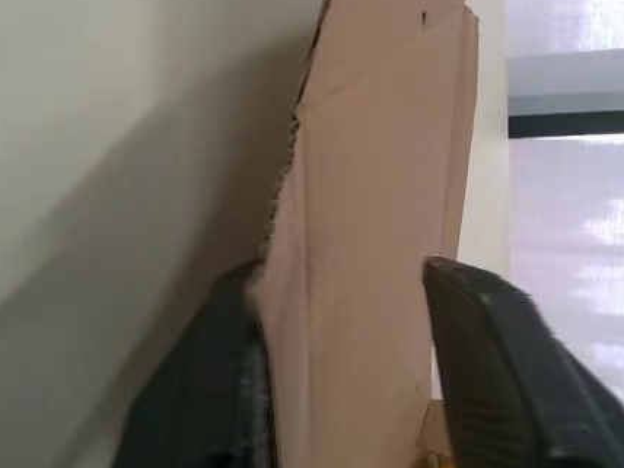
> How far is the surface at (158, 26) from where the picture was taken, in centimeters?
~9.6 centimeters
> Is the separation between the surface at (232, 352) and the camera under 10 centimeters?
yes
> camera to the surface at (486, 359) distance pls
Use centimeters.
~7.0 centimeters
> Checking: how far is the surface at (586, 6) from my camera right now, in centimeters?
~79.7 centimeters
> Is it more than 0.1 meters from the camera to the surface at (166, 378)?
no
